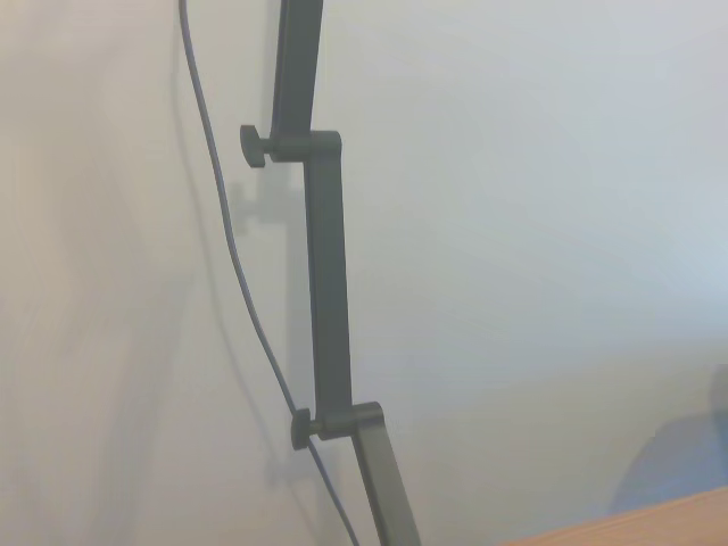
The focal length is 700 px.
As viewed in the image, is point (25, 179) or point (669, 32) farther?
point (669, 32)

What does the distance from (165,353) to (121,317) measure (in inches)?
2.09

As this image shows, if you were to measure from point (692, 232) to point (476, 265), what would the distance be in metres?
0.336

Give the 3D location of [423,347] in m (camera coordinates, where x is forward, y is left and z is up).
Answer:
(0.765, -0.068, -0.078)

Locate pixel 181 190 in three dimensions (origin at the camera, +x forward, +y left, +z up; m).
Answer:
(0.605, 0.156, 0.074)

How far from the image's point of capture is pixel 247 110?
2.005 ft

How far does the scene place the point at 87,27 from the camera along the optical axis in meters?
0.545

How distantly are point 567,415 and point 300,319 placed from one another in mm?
410

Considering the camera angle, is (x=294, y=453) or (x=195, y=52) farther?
(x=294, y=453)

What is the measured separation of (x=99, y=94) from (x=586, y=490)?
2.587ft

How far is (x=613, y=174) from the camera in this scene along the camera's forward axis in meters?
0.822

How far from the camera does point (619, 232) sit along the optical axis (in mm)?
850

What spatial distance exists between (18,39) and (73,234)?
6.03 inches

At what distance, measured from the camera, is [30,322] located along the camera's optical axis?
57.9 centimetres

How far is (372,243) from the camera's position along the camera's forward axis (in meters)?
0.701

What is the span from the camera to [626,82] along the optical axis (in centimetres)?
79.5

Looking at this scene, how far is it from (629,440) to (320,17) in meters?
0.745

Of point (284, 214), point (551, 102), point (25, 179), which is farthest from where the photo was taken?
point (551, 102)

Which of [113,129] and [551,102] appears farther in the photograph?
[551,102]

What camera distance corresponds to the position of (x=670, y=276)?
2.996ft

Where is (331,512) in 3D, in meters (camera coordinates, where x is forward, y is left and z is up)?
(0.782, 0.034, -0.263)

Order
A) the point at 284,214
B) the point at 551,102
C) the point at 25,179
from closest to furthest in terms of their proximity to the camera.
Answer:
the point at 25,179
the point at 284,214
the point at 551,102

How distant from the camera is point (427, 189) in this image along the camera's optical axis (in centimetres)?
71.3
